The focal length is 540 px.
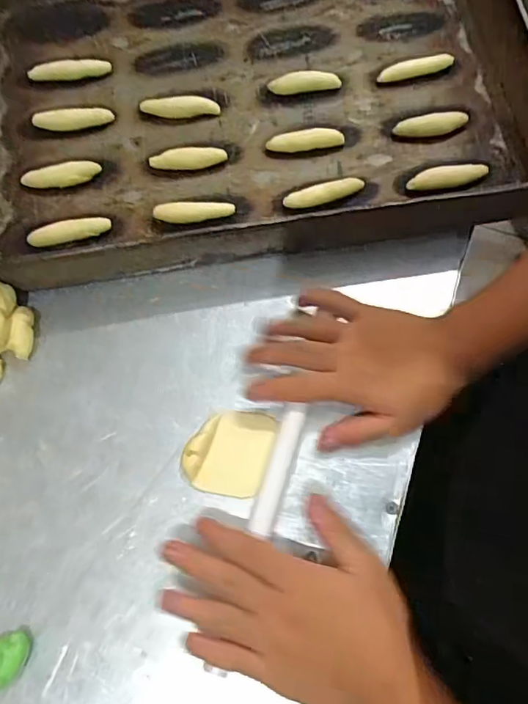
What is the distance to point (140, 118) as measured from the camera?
510mm

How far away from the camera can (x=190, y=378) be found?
0.432 m

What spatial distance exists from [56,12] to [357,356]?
475 mm

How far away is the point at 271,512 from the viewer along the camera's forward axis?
40.0cm

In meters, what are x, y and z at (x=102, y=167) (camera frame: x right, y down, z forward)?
(-0.147, -0.168, 0.491)

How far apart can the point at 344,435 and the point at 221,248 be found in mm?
177

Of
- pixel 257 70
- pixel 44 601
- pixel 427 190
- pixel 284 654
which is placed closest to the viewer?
pixel 284 654

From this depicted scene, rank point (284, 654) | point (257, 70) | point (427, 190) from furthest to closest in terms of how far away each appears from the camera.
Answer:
point (257, 70) > point (427, 190) > point (284, 654)

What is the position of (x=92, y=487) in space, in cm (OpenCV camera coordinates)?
(-12.9, 10.2, 40.8)

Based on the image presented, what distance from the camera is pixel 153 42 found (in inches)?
21.09

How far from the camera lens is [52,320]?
1.464ft

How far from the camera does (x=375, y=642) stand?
32.8 cm

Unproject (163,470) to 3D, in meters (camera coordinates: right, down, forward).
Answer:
(-0.077, 0.090, 0.413)

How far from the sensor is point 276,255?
463 mm

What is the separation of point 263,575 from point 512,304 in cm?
24.5

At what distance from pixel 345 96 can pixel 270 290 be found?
0.210 meters

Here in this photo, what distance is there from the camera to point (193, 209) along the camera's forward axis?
46.7cm

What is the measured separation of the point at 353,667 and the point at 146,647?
0.143 metres

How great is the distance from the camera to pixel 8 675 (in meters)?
0.350

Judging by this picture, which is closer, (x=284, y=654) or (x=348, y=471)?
(x=284, y=654)

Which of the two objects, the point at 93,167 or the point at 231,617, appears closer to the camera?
the point at 231,617

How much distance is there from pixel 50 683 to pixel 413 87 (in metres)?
0.578
